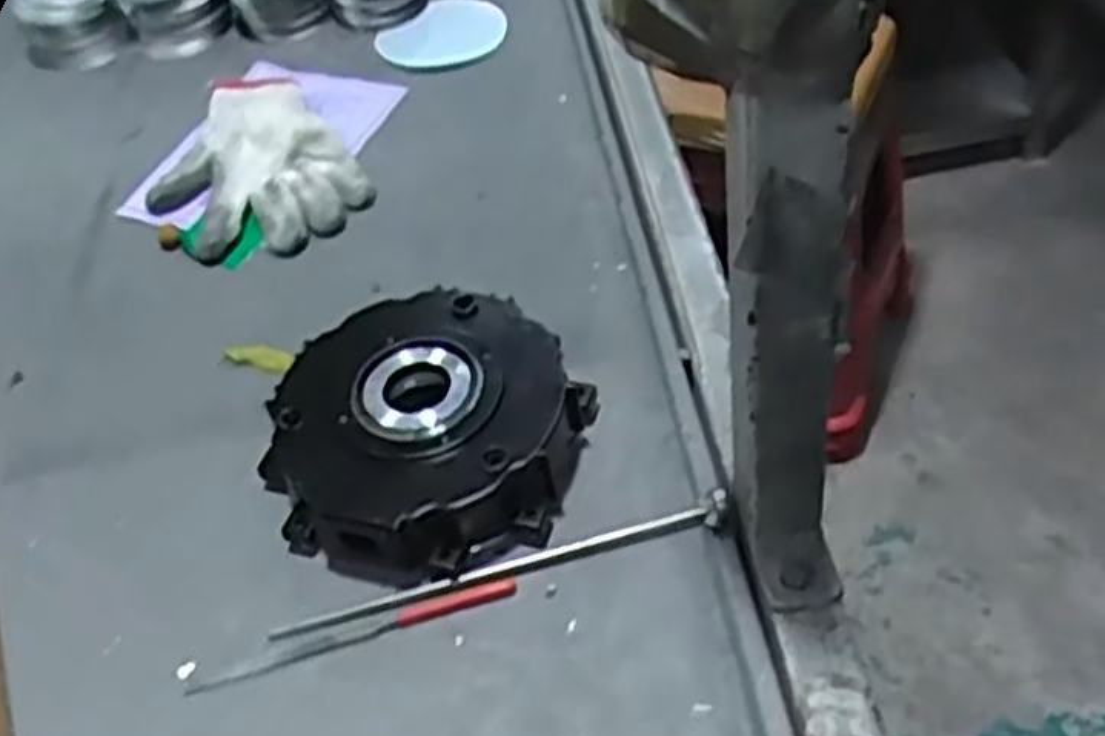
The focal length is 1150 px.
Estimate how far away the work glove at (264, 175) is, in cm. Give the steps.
Edges: (189, 255), (334, 128)
Real size ≈ 14.8 cm
Size in pixels = √((334 − 189)² + (255 − 128)²) = 193 px
Distance = focal length × real size ÷ size in pixels = 1150 × 14.8 ÷ 193 = 88.2 cm
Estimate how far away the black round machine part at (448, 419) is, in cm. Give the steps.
Edges: (266, 408), (599, 408)
Real size ≈ 19.5 cm
Size in pixels = 599 − 266 = 333 px
Distance = focal length × real size ÷ size in pixels = 1150 × 19.5 ÷ 333 = 67.3 cm
